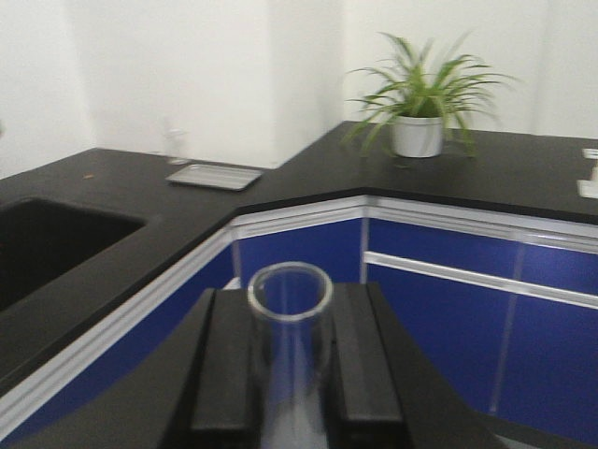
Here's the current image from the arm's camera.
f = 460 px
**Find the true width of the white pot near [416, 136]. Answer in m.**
Roughly 0.149m.

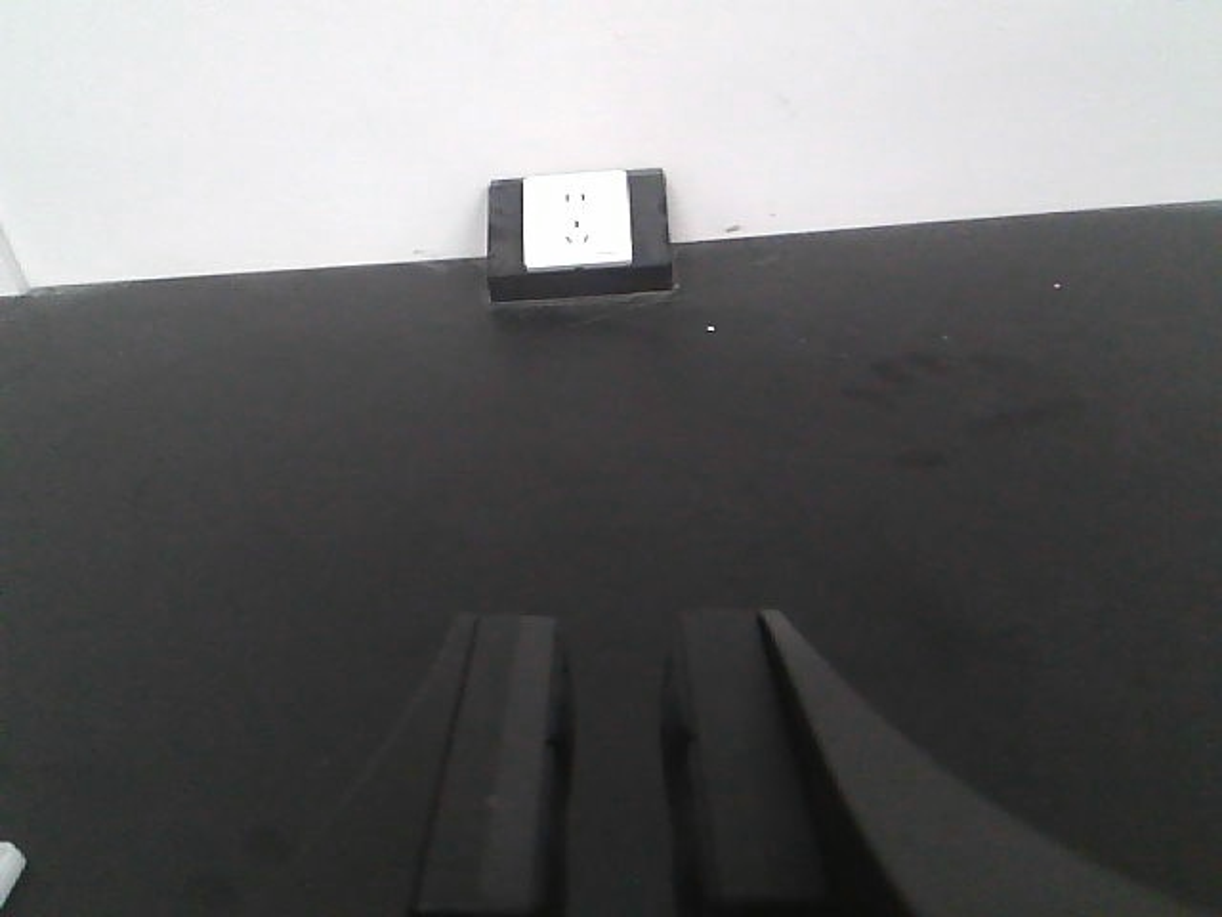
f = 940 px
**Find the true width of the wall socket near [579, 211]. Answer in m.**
Roughly 0.089m.

